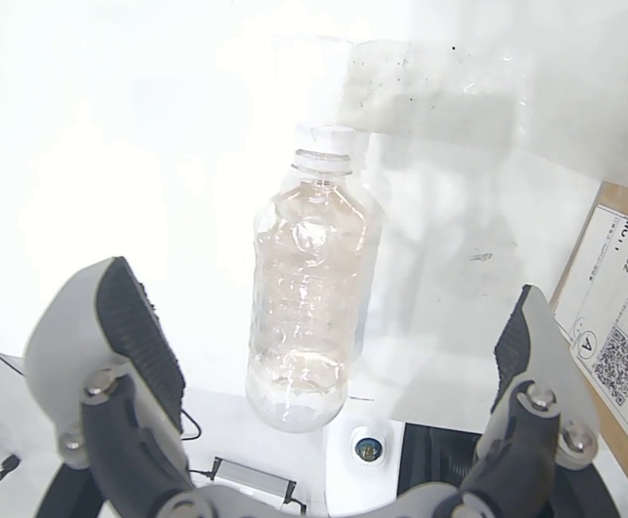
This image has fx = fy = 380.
How far off is the spot at pixel (363, 476) from the spot at pixel (289, 70) in cm? A rough figure will do.
About 73cm.

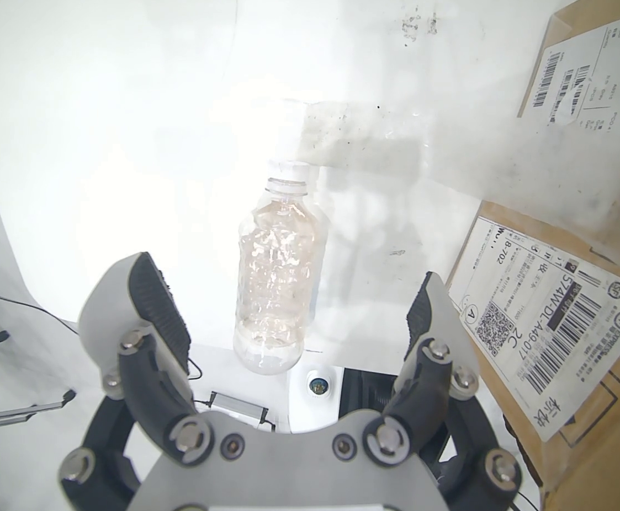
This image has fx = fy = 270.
How far off is the spot at pixel (262, 12) from the spot at pixel (498, 118) in cm? A rough figure will do.
About 18cm.

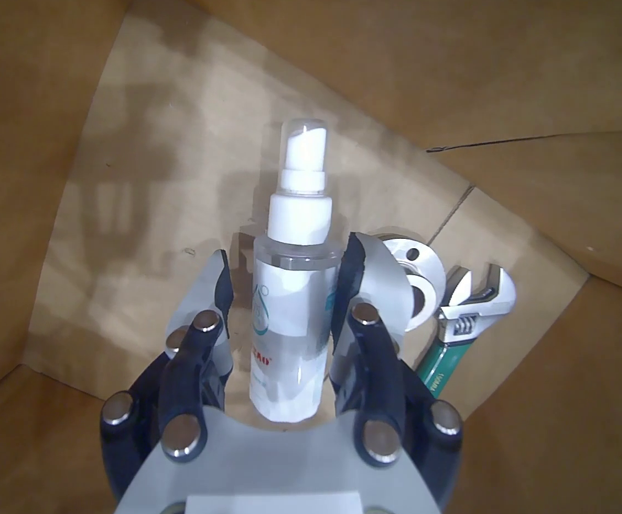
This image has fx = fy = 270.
How far off is the spot at pixel (97, 273) from the spot at pixel (345, 363) in cm? A rough figure will do.
About 13cm.

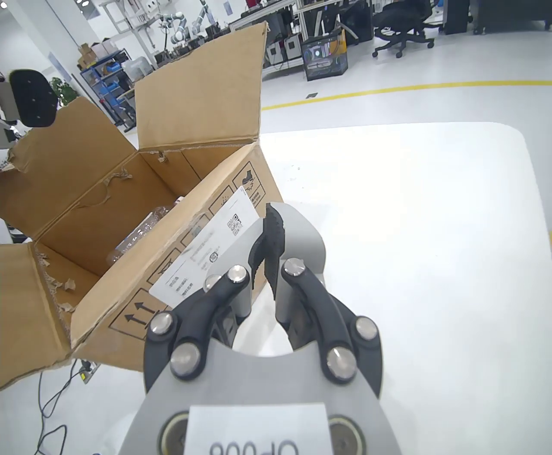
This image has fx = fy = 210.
How far off is the spot at pixel (239, 143) from the spot at pixel (472, 283) in cm? A rough figure will do.
About 29cm.

